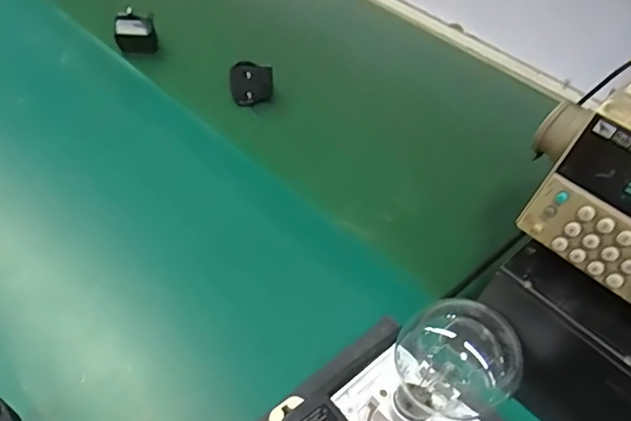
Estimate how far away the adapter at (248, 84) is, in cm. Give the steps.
Edges: (249, 61), (249, 106)
Physical size ~ 5.3 cm
Size in pixels = 106 - 61 = 45 px
Focal length ~ 490 px
Depth = focal length * physical size / size in pixels = 490 * 5.3 / 45 = 57.7 cm
